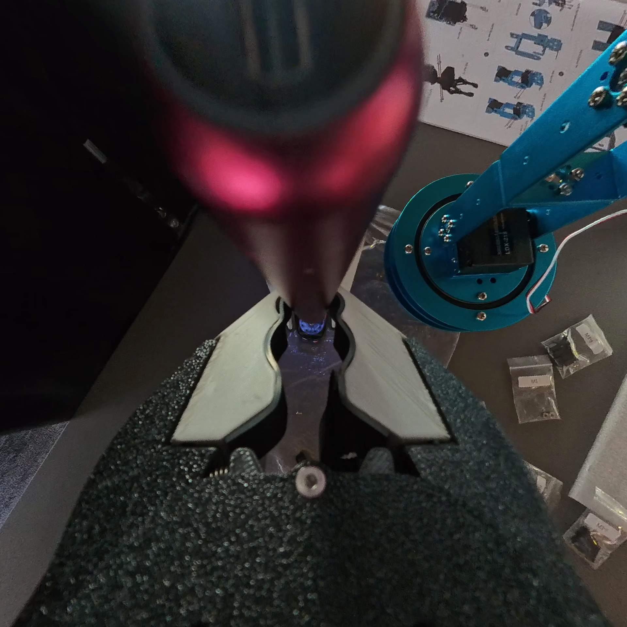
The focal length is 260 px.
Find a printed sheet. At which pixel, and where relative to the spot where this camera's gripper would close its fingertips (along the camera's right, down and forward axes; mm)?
(492, 68), offset (202, -260, 143)

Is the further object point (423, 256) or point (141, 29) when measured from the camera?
point (423, 256)

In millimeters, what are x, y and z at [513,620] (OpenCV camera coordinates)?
(28, 43, 37)

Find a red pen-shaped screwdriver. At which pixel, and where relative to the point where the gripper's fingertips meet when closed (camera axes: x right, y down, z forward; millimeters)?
(291,169), offset (-2, -4, -117)

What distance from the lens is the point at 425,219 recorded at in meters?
0.199

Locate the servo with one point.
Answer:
(310, 328)

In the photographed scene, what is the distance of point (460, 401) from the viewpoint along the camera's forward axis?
7.2 centimetres

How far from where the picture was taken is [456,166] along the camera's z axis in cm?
28.4

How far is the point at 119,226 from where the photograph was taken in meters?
0.209

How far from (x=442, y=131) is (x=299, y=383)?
311 mm

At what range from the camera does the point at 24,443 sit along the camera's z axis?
4.095 feet

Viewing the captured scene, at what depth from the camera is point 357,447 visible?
0.242 ft

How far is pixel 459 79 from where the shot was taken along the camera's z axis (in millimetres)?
294

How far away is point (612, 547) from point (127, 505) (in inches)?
15.41

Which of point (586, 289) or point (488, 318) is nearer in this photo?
point (488, 318)

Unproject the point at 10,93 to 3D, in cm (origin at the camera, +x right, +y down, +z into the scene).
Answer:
(-15.0, -10.9, 13.0)

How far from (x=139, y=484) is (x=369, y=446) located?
0.053 m

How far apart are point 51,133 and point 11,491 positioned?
74.80 inches

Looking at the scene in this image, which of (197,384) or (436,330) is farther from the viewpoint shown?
(436,330)

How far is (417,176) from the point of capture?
11.12 inches
